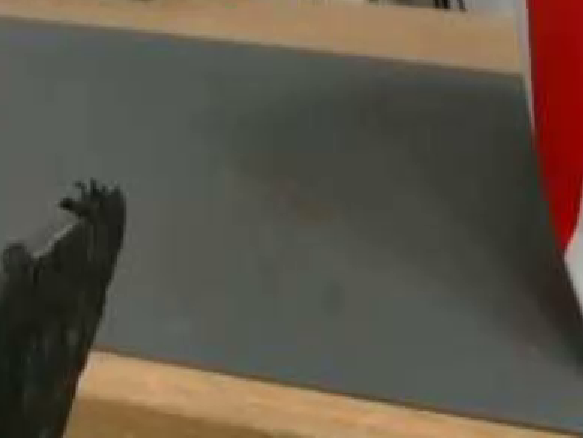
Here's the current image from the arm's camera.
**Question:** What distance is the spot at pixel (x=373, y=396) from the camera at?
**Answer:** 0.258 m.

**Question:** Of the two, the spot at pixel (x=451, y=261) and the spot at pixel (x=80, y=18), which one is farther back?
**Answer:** The spot at pixel (x=80, y=18).

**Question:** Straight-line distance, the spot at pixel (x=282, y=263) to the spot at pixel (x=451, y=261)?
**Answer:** 0.079 m.

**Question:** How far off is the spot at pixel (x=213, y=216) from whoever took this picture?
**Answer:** 0.368 m.

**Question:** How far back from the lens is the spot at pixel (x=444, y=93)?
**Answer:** 0.543 m.

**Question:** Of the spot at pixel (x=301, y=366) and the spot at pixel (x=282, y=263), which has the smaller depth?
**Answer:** The spot at pixel (x=301, y=366).

